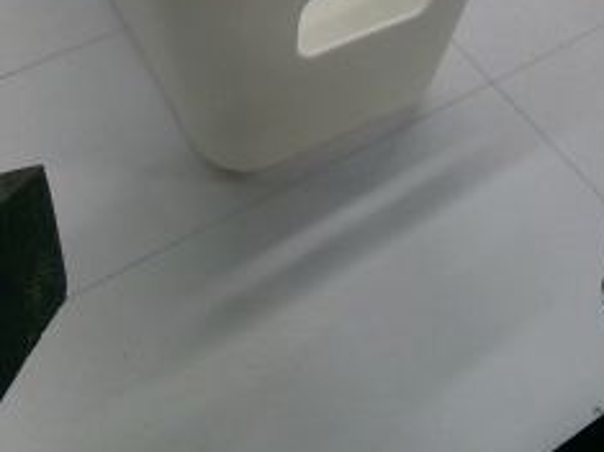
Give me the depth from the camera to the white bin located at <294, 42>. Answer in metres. ~0.131 metres
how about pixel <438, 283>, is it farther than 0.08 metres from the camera yep
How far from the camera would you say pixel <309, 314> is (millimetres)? ~165 millimetres
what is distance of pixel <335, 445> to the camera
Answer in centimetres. ~14.8 centimetres
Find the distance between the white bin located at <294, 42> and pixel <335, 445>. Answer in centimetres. ~10.4 centimetres
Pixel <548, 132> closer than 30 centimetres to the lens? yep
